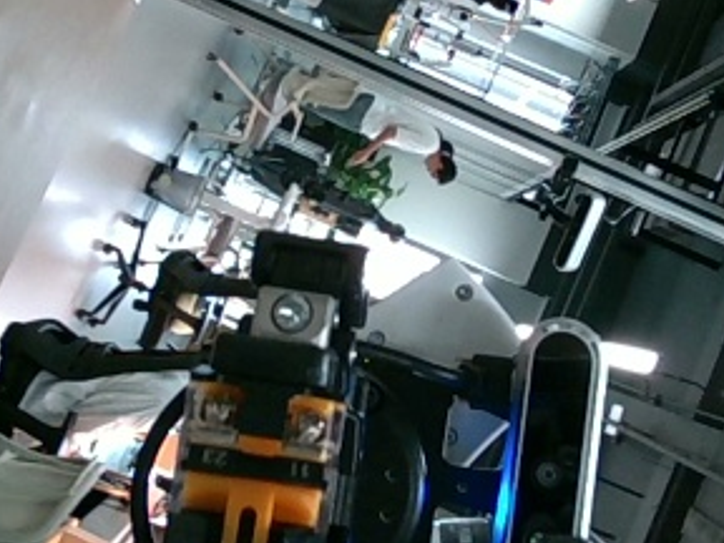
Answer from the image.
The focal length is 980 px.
**For this image, determine the depth of the switch at x=262, y=496.
Options: 6.2 inches | 1.9 inches | 3.4 inches | 11.2 inches**
11.2 inches

**For this image, determine the depth of the surface at x=607, y=167.
Options: 53.7 inches | 29.5 inches**
53.7 inches

**For this image, determine the depth of the surface at x=265, y=423.
Options: 11.4 inches | 53.6 inches | 24.7 inches**
11.4 inches

**For this image, determine the depth of the surface at x=318, y=383.
Options: 25.6 inches | 11.7 inches | 5.3 inches**
11.7 inches

